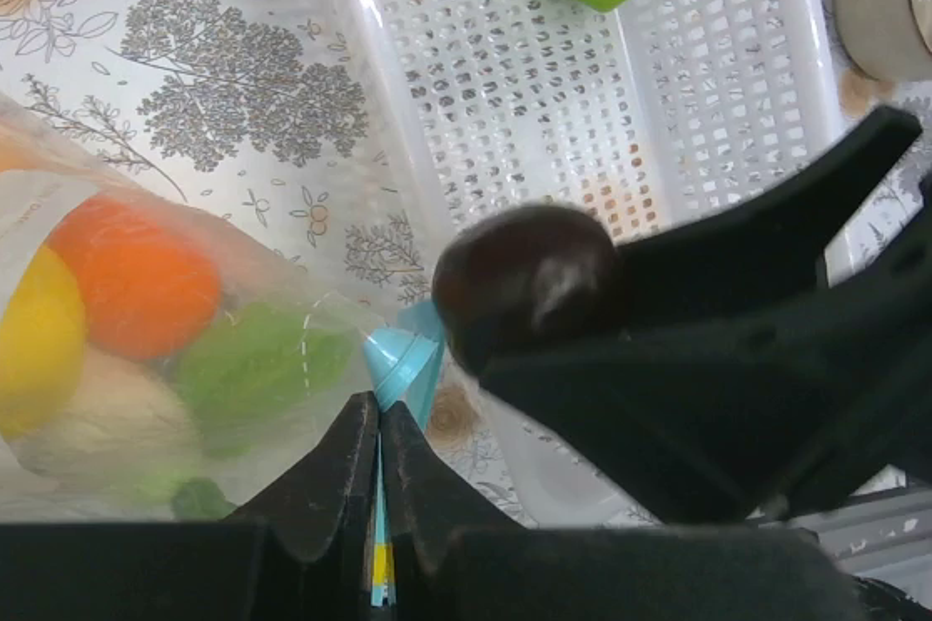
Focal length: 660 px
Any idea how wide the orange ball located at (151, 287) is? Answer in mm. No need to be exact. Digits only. 67
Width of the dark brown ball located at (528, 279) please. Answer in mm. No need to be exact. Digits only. 58
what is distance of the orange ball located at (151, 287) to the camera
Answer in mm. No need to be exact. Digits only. 263
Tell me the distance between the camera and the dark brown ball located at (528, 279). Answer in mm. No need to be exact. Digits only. 194
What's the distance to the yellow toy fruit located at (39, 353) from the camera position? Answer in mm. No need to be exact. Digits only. 243
